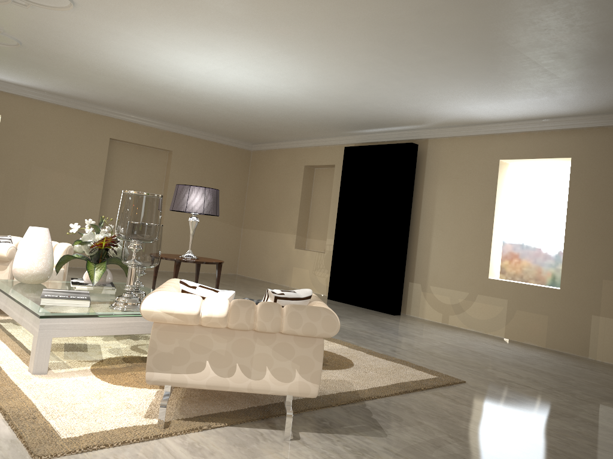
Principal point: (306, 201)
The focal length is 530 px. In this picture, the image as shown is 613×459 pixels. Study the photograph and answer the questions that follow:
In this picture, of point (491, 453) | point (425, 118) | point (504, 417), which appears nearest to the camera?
point (491, 453)

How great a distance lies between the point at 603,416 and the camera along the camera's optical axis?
313 cm

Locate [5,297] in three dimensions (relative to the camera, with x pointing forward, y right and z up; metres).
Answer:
(3.17, -1.80, -0.58)

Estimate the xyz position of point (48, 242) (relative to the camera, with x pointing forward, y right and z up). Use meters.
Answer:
(3.64, -1.77, -0.28)

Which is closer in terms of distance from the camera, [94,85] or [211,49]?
[211,49]

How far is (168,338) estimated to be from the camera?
2.24 m

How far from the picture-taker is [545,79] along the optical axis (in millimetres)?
4384

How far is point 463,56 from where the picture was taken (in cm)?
409

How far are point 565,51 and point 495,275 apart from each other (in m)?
2.94

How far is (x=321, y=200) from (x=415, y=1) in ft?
17.3

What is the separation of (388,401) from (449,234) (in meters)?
3.69

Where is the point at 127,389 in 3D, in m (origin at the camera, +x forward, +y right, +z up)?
(2.58, -0.87, -0.92)

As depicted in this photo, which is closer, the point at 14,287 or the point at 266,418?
the point at 266,418

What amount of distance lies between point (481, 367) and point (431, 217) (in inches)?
106

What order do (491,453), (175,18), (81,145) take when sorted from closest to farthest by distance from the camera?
(491,453)
(175,18)
(81,145)

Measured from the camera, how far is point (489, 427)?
8.83 feet

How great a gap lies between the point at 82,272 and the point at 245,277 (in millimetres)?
2790

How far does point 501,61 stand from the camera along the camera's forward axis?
13.5ft

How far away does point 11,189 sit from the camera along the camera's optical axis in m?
7.03

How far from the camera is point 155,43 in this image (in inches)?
183

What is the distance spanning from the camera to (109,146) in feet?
26.4

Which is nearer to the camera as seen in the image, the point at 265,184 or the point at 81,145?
the point at 81,145

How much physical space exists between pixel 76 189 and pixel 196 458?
21.1 ft
